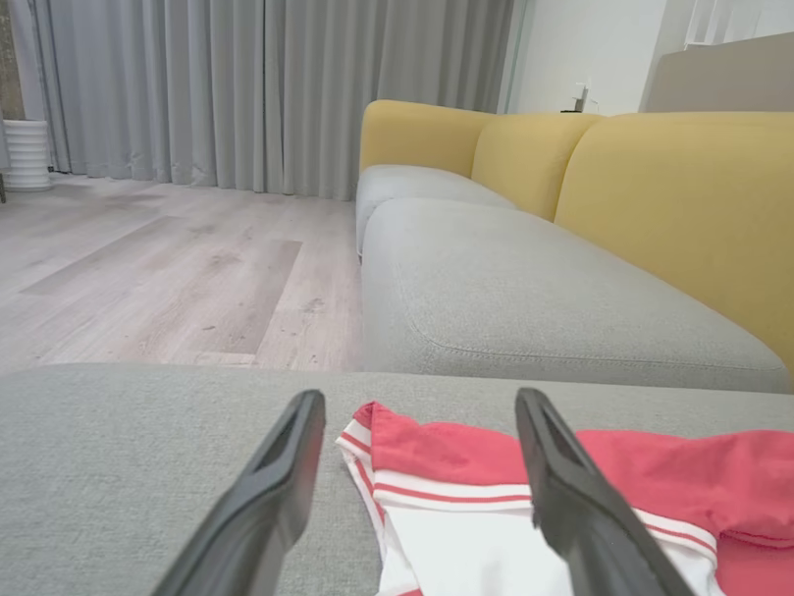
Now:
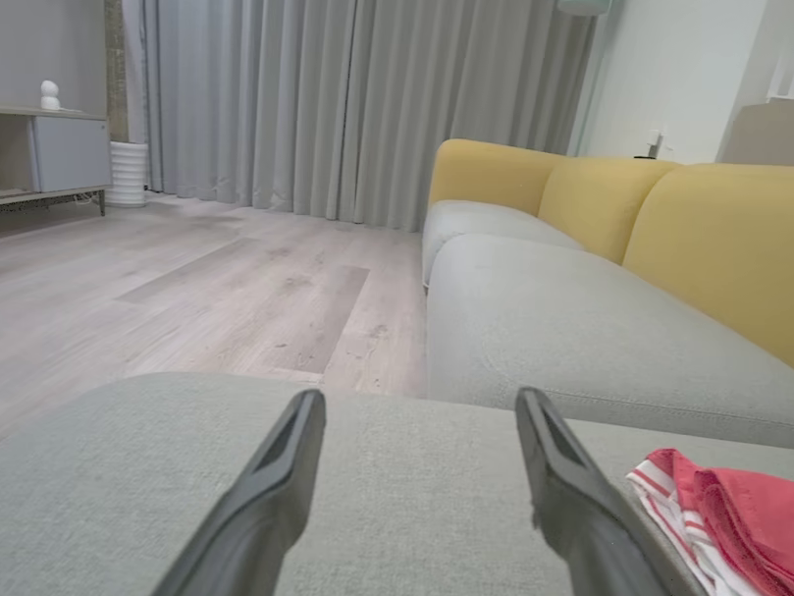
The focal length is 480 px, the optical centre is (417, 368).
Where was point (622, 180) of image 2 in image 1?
[550, 135]
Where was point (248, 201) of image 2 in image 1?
[167, 177]
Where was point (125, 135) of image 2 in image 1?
[20, 111]
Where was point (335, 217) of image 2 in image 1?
[263, 189]
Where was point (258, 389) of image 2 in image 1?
[149, 375]
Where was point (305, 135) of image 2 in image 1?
[222, 102]
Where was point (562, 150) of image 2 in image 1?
[492, 108]
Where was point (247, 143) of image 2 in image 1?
[160, 114]
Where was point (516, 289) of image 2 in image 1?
[444, 250]
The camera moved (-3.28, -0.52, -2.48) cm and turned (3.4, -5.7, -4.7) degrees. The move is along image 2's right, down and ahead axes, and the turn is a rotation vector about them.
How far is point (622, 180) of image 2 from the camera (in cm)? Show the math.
Same point in image 1: (550, 135)
Lens distortion: small
Corrected for the turn = (550, 135) rotated by (-3.4, 5.7, 4.7) degrees = (617, 175)
Parallax in x = 617 - 622 = -5 px, too small to triangulate
Estimated depth: about 163.1 cm
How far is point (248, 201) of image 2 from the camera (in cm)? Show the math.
Same point in image 1: (167, 177)
Lens distortion: small
Corrected for the turn = (167, 177) rotated by (-3.4, 5.7, 4.7) degrees = (243, 200)
Parallax in x = 243 - 248 = -5 px, too small to triangulate
Estimated depth: about 346.4 cm
